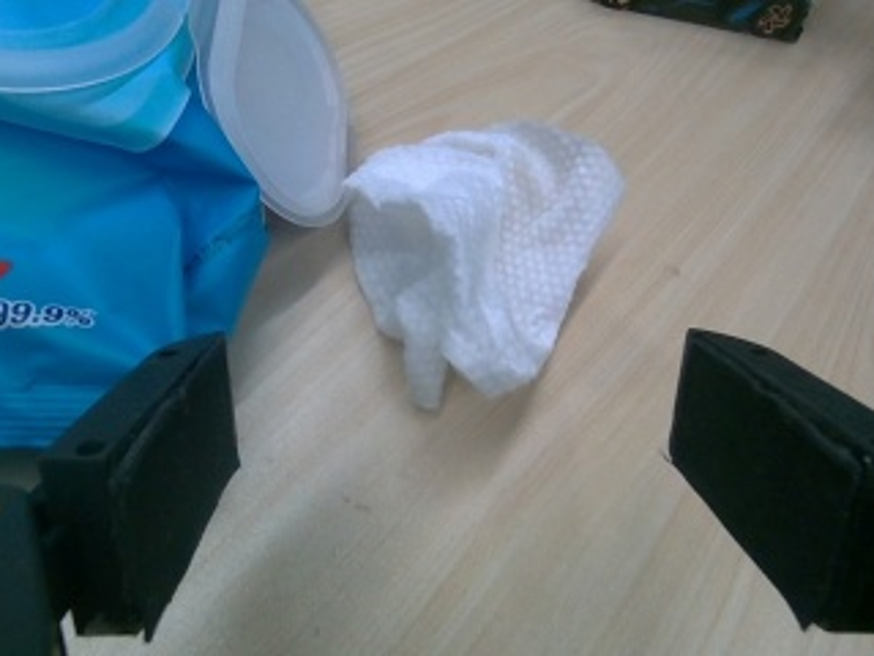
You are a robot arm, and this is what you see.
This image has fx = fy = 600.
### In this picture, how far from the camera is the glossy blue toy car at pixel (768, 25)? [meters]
0.326 meters from the camera.

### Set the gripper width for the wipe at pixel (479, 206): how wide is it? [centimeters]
Probably around 7.5 centimeters.

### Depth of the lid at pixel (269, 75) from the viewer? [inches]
6.9 inches.

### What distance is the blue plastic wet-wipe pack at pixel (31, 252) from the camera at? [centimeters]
13.1 centimeters from the camera.

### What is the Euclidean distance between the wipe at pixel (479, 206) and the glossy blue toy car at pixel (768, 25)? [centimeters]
Around 27.9 centimeters.

